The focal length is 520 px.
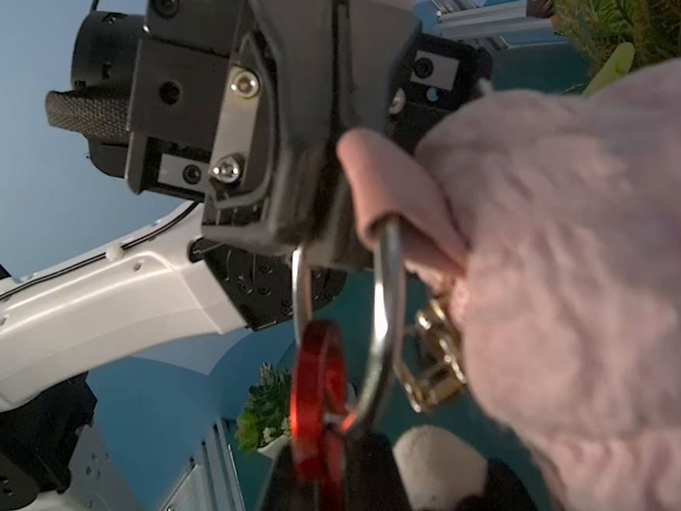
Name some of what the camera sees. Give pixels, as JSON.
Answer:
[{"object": "red clip", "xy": [317, 388]}]

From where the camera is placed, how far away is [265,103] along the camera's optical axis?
0.139 metres

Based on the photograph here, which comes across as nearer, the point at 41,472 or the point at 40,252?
the point at 41,472

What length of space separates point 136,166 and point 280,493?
0.407 feet

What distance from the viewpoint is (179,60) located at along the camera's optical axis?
0.498 ft

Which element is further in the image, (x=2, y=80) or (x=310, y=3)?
(x=2, y=80)

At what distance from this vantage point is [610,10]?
306 mm

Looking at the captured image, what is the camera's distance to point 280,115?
0.105 meters

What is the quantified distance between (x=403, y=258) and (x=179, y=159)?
129mm

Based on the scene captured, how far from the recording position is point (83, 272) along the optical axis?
0.289m

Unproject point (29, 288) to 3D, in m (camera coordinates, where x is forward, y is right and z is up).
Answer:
(0.300, -0.183, -0.016)

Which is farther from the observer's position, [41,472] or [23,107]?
[23,107]

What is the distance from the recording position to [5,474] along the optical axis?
34.5 cm

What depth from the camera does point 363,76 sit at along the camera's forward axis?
115 millimetres

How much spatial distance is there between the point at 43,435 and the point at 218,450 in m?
0.530

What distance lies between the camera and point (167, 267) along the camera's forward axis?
0.270 meters

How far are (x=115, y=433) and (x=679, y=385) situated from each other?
0.929 metres

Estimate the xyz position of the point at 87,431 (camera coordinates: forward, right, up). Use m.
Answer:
(0.405, -0.192, -0.120)
